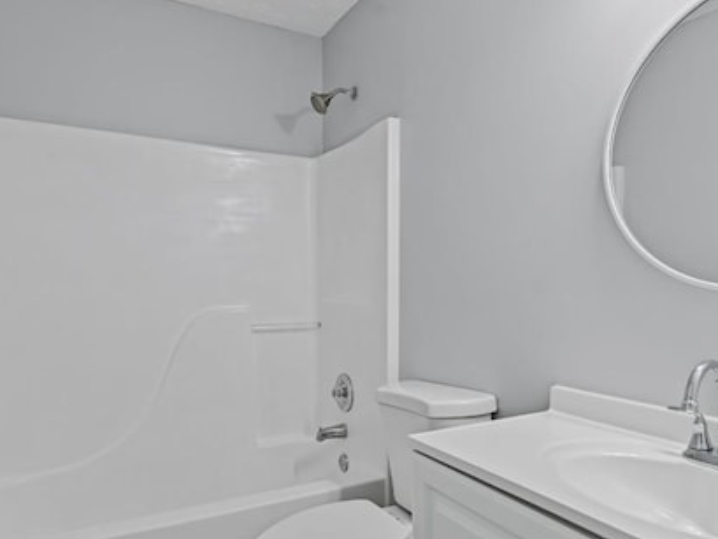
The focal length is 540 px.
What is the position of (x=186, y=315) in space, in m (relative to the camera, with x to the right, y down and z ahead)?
(-0.75, 0.20, 2.44)

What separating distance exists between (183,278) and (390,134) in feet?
3.65

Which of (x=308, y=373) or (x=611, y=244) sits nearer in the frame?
(x=611, y=244)

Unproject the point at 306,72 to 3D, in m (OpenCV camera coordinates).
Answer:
(-0.26, -1.00, 2.83)

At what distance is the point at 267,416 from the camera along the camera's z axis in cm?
257

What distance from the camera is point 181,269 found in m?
2.45

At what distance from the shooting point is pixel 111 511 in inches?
85.2

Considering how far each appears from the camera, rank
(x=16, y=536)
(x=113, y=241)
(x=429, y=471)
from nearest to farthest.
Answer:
(x=429, y=471) → (x=16, y=536) → (x=113, y=241)

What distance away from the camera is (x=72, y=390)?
221 cm

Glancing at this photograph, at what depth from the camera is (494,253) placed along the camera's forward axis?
5.23 ft

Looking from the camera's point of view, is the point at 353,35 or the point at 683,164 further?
the point at 353,35

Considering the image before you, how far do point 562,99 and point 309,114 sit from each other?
66.6 inches

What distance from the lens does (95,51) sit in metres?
2.40

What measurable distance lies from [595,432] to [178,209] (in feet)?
6.43

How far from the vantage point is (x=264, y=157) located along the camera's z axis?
2636mm

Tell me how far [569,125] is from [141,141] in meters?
1.79

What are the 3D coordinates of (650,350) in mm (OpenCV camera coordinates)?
(626, 174, 1123)

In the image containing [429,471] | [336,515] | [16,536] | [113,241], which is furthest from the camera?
[113,241]

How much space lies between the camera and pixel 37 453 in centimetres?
214

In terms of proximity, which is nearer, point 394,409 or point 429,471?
point 429,471

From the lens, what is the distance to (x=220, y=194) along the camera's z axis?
254cm

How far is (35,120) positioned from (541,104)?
77.5 inches

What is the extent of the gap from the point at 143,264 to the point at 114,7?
1101 mm
